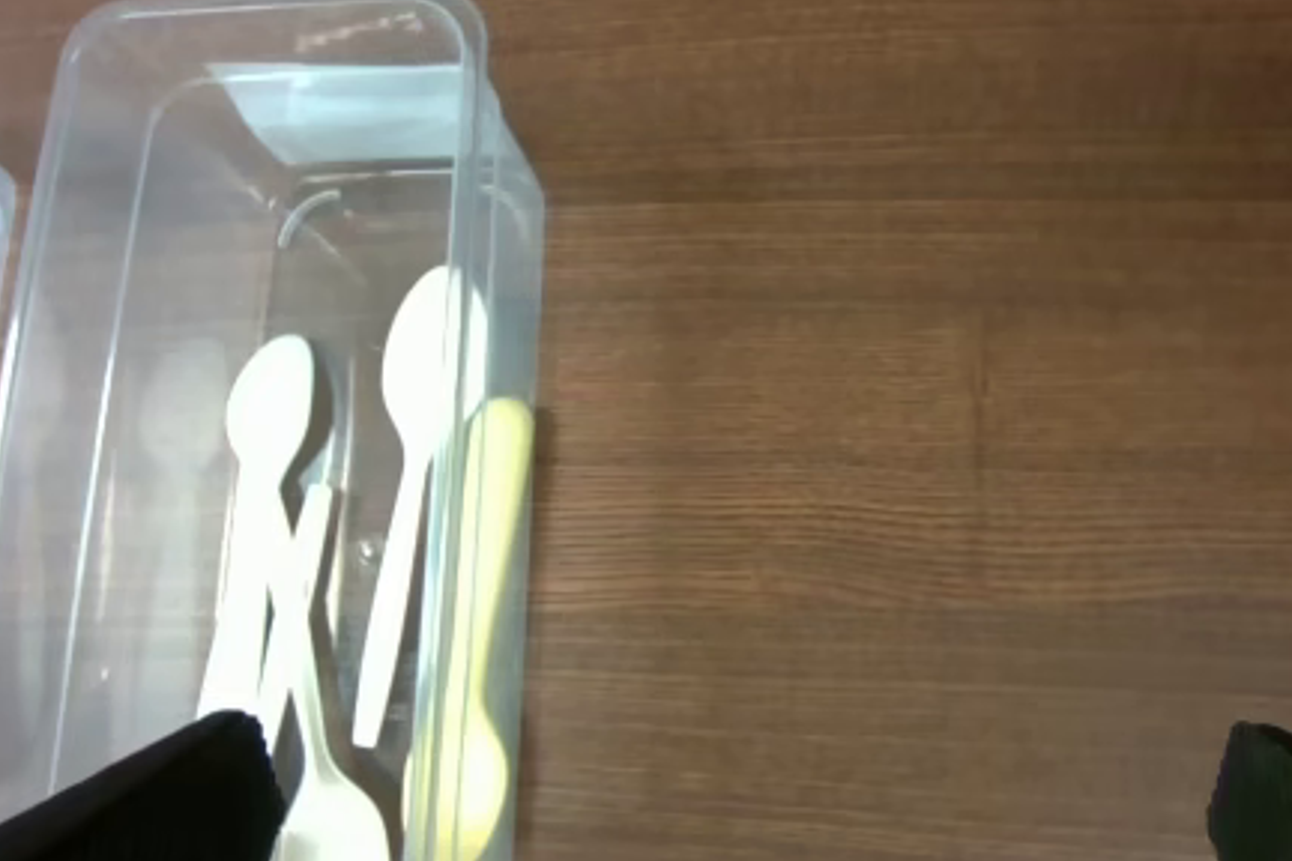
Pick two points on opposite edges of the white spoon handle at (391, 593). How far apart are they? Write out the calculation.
Physical size ≈ 10.3 cm
Edges: (361, 746), (420, 453)
Apparent size = √((420 - 361)² + (746 - 453)²) = 299 px
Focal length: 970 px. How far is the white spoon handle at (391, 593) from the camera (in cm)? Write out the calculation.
Depth = focal length · physical size / apparent size = 970 · 10.3 / 299 = 33.4 cm
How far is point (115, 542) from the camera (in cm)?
35.4
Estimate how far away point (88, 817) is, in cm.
7.0
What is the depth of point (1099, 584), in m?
0.325
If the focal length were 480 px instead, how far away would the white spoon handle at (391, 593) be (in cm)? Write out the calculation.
Depth = focal length · physical size / apparent size = 480 · 10.3 / 299 = 16.5 cm
